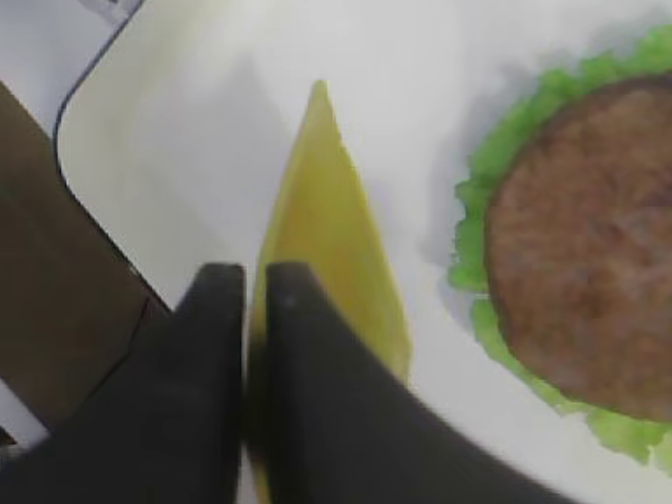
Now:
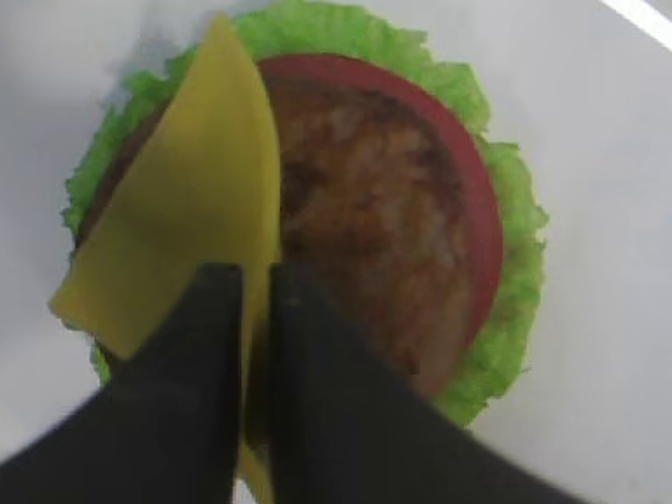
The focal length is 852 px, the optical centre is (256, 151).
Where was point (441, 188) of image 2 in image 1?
out of view
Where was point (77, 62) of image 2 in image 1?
[471, 60]
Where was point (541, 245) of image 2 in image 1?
out of view
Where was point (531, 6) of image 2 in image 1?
out of view
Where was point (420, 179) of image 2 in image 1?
out of view
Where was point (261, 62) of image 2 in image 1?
out of view
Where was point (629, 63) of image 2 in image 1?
out of view
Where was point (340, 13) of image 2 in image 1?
out of view
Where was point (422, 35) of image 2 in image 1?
out of view
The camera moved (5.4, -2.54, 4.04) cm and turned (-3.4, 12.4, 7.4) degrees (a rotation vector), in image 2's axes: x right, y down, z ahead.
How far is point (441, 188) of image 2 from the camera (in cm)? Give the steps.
Same point in image 1: out of view, so can't triangulate
Depth: about 18.2 cm
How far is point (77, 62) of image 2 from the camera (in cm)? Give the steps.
Same point in image 1: (471, 60)
Lens distortion: small
Without the rotation = (471, 60) rotated by (3.4, -12.4, -7.4) degrees = (267, -3)
Parallax in x = 267 - 77 = 190 px
Pixels from centre = 267 - 256 = 11 px
Depth = (focal length * move right - pixels from centre * move ahead) / parallax = (852 * 5.4 - 11 * 4.04) / 190 = (4600.8 - 44.44) / 190 = 4556.36 / 190 = 24.0 cm
